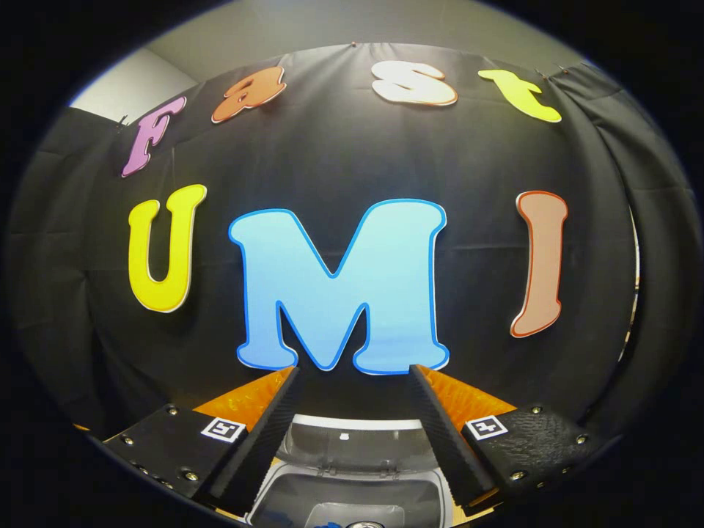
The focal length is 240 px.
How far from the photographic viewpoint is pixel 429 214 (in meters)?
0.31

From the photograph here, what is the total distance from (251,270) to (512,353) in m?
0.47

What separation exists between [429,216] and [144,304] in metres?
0.61

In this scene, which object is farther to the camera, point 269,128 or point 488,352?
point 269,128

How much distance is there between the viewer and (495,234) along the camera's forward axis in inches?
12.33

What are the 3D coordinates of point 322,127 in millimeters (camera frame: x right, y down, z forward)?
(-49, -274, 361)

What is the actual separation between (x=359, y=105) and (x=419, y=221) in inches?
11.07

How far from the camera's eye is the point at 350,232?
33.8 centimetres

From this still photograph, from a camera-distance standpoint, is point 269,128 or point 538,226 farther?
point 269,128

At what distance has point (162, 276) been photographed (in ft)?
1.29

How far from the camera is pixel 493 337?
33.0cm

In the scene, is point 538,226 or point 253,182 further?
point 253,182

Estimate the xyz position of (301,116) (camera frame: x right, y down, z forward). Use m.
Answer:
(-0.092, -0.322, 0.371)

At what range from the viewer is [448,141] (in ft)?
1.07

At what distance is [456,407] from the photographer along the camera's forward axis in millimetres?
85

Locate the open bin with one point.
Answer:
(351,499)

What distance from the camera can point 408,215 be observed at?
312 mm

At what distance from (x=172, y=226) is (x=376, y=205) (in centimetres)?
40.6
